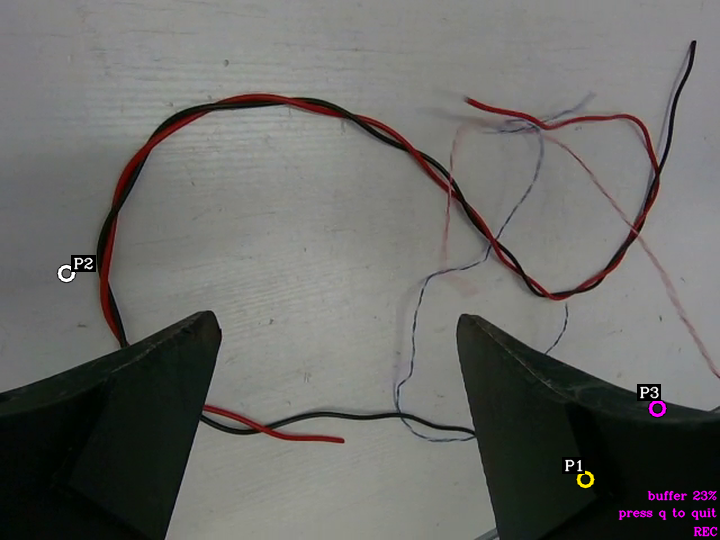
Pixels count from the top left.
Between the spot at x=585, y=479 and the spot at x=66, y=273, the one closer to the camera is the spot at x=585, y=479.
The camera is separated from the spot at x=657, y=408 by 70 millimetres.
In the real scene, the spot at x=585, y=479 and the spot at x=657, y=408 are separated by 17 millimetres, point to point.
